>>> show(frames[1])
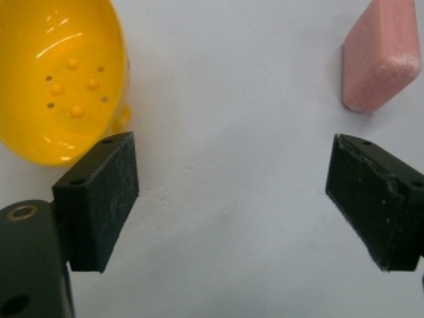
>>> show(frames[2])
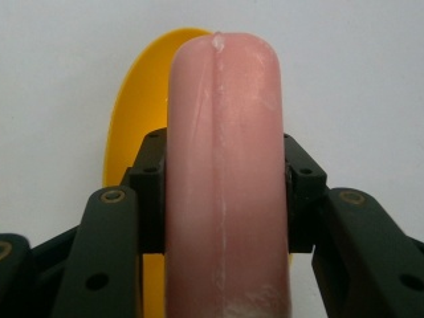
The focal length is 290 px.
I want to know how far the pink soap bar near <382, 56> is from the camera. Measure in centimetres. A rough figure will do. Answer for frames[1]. I'd say 18 cm.
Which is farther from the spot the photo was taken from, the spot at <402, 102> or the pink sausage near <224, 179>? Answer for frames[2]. It would be the spot at <402, 102>.
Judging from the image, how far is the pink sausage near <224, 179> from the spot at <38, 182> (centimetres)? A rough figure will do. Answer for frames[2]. Around 14 cm, point to point.
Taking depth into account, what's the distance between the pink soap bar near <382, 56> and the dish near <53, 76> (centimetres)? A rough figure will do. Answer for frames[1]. 21 cm or so.
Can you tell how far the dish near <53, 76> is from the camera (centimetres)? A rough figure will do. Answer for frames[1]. Approximately 18 cm.
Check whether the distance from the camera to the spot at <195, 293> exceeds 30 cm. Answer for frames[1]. no
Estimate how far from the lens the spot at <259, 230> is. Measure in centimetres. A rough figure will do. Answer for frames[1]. I'd estimate 18 cm.
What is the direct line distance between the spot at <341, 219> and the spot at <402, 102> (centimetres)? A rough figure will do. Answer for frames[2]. About 15 cm, straight-line.
